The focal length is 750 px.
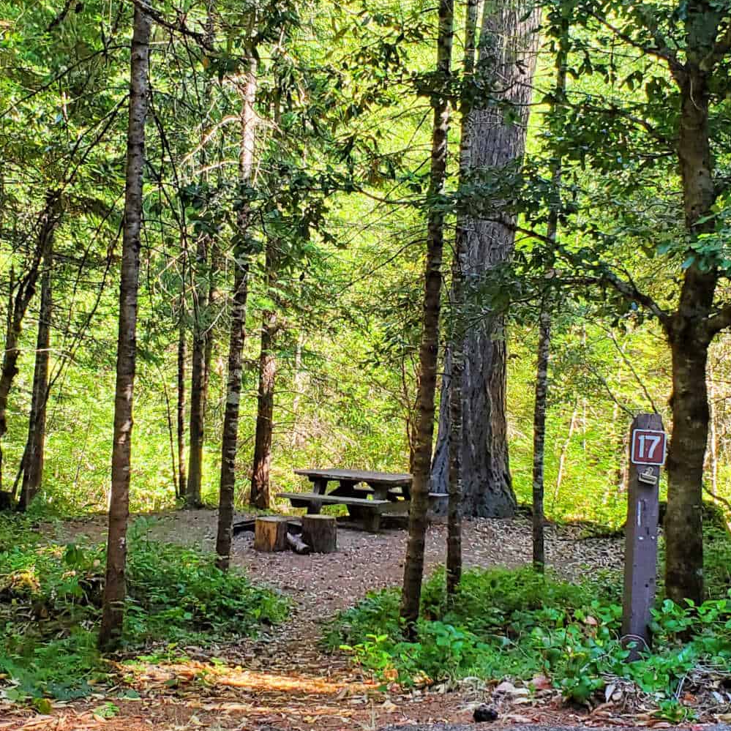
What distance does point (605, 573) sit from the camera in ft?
30.8

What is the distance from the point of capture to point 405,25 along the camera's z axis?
637 centimetres

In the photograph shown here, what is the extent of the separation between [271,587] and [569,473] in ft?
41.0

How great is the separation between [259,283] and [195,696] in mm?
7250

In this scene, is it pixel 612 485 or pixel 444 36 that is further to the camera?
pixel 612 485

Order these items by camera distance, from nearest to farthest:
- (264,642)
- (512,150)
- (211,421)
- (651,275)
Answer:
1. (264,642)
2. (651,275)
3. (512,150)
4. (211,421)

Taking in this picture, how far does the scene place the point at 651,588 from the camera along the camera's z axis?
470 cm

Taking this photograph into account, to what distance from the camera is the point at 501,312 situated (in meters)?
6.66

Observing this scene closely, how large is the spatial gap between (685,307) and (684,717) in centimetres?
312

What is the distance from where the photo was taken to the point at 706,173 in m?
5.80

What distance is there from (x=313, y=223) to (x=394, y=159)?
1023mm

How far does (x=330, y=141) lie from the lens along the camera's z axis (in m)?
6.65

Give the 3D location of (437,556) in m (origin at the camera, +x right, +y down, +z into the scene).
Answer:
(1.01, 2.69, 10.52)

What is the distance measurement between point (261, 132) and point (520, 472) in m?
13.4

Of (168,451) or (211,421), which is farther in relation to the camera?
(168,451)

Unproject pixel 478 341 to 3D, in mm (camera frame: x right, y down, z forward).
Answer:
(1942, -415, 12863)

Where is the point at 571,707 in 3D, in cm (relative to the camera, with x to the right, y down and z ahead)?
(115, 192, 415)

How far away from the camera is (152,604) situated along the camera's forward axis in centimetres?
745

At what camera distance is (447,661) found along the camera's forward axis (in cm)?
545

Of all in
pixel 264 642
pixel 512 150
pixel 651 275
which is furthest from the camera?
pixel 512 150

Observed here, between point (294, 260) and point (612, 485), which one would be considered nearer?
point (294, 260)

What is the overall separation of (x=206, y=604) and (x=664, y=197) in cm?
621

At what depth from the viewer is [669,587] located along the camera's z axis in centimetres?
593
